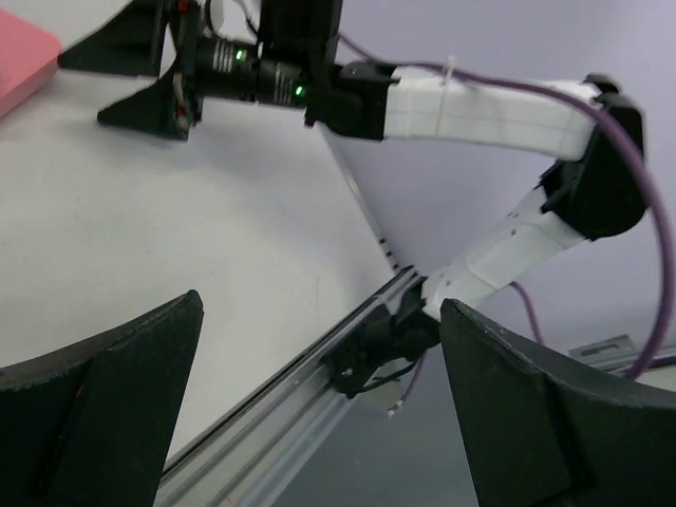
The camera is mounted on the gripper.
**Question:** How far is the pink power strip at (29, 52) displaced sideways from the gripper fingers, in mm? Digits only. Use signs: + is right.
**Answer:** -271

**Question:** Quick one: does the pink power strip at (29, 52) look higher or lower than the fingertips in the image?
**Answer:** higher

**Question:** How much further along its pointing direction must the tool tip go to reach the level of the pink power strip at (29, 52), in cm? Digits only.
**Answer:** 28.6

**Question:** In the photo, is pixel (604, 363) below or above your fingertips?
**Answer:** below

